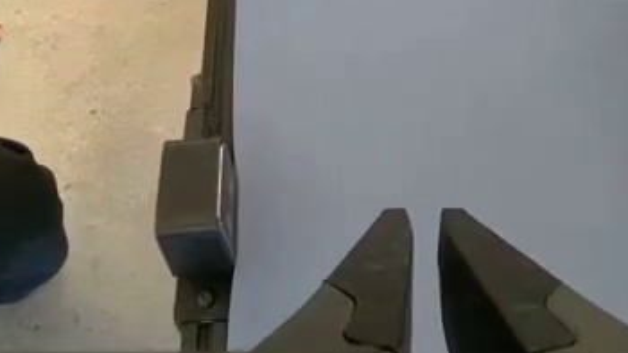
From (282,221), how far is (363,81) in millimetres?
103

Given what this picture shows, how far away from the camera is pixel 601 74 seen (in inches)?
13.87

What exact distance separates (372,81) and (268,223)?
0.110 meters

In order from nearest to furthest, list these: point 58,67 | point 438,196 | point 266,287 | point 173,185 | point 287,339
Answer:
point 287,339
point 173,185
point 266,287
point 438,196
point 58,67

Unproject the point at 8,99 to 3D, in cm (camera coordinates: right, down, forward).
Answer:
(-67.3, -17.3, 134.8)

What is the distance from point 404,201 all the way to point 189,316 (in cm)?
11.9

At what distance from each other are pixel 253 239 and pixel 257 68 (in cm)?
11.0

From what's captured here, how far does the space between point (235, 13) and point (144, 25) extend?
1.199 metres

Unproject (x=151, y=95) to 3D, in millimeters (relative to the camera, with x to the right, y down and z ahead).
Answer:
(-366, -186, 1361)

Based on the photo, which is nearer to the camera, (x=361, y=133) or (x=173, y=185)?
(x=173, y=185)

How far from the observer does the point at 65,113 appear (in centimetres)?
133.1

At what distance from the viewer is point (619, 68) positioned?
355mm

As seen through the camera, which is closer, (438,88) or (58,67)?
(438,88)

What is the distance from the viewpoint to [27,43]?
56.60 inches

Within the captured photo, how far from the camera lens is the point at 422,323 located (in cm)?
27.0

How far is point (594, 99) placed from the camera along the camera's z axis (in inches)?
13.45

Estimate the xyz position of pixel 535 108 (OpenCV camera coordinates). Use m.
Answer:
(0.133, -0.041, 0.337)

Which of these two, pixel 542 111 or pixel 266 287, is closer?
pixel 266 287

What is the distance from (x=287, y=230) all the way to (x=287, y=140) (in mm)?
54

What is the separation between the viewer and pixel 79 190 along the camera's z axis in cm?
123.1

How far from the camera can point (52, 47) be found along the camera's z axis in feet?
4.712

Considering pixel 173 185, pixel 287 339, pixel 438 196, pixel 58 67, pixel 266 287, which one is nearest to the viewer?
pixel 287 339

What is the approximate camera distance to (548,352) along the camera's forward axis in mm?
60
